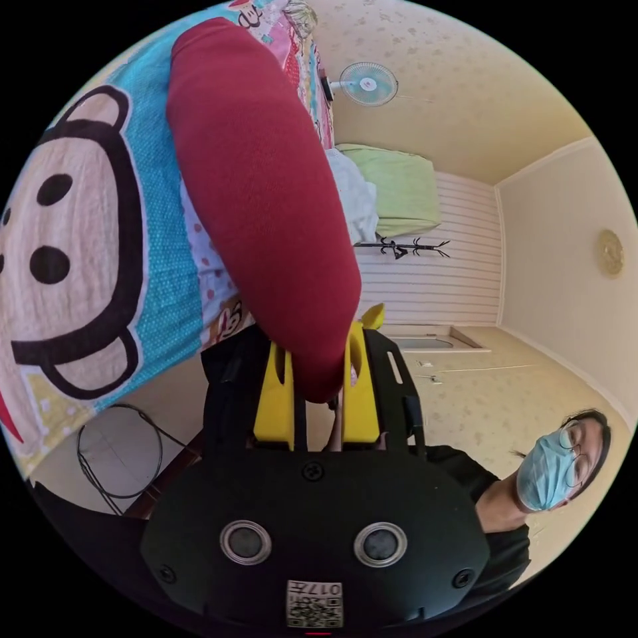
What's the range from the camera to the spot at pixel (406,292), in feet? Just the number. 7.9
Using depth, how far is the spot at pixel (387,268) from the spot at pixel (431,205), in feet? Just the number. 3.2
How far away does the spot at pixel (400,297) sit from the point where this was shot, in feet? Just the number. 8.0
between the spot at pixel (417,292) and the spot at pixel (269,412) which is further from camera spot at pixel (417,292)
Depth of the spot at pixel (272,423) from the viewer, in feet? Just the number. 0.2
